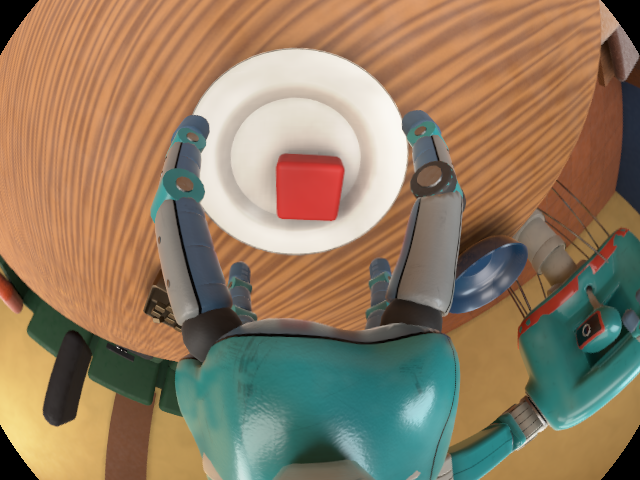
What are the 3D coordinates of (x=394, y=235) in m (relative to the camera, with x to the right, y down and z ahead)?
(0.091, -0.005, 0.262)

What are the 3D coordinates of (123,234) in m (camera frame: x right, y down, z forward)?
(-0.285, -0.008, 0.234)

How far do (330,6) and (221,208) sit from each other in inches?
7.72

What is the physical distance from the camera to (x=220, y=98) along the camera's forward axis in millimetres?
122

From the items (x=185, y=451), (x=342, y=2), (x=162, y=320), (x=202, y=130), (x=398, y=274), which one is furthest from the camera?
(x=185, y=451)

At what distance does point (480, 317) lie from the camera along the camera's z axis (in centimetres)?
227.6

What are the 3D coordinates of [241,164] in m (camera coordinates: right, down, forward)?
(-0.065, -0.062, 0.169)

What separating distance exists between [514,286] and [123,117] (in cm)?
323.8

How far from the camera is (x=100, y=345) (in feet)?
3.941

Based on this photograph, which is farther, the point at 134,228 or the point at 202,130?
the point at 134,228

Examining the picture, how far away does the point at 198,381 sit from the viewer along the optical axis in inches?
1.41

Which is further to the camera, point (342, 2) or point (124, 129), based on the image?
point (124, 129)

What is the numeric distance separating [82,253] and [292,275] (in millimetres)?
423

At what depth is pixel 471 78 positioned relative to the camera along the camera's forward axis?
0.137 m

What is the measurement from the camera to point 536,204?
23.4 centimetres

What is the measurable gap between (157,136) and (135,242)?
0.173 meters

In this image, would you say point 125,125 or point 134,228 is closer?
point 125,125

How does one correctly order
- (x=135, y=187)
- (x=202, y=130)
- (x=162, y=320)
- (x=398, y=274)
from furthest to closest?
(x=162, y=320), (x=135, y=187), (x=202, y=130), (x=398, y=274)

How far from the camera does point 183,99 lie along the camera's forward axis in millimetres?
144

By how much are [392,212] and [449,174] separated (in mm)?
191

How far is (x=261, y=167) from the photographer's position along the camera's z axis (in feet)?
0.565

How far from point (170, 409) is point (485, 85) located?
2.728 m

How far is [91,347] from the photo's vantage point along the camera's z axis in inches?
45.30
